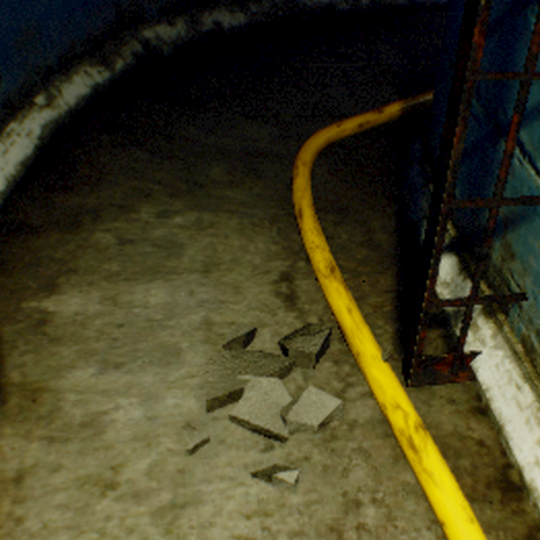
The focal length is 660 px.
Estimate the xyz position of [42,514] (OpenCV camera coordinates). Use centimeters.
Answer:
(-51, 57, 157)

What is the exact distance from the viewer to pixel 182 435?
5.73 feet

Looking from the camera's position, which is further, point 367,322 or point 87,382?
point 367,322

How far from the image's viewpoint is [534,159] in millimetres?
1634

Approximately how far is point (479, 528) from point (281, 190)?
1.68 meters

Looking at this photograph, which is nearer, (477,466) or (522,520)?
(522,520)

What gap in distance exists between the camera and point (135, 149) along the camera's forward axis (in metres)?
3.04

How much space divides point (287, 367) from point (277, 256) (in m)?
0.61

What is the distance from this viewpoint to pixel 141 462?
168 cm

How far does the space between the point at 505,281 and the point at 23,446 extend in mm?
1364

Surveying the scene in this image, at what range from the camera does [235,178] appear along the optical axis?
2.85m

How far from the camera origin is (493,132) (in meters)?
1.87

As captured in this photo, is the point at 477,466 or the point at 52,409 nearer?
the point at 477,466

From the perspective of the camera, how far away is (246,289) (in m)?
2.24

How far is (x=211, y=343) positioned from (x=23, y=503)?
26.4 inches

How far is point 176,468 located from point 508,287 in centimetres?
103

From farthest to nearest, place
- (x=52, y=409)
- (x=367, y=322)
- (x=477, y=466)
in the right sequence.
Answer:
(x=367, y=322) → (x=52, y=409) → (x=477, y=466)

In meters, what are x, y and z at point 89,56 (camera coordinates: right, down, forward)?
(-0.86, -1.04, 3.53)

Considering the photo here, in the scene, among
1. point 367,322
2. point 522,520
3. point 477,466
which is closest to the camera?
point 522,520

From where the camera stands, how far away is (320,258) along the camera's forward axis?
2.27 metres

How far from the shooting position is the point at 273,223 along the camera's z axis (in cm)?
257

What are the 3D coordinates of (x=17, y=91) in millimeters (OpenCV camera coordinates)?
(-1032, -732, 3009)

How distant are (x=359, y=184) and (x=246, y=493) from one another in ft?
5.21
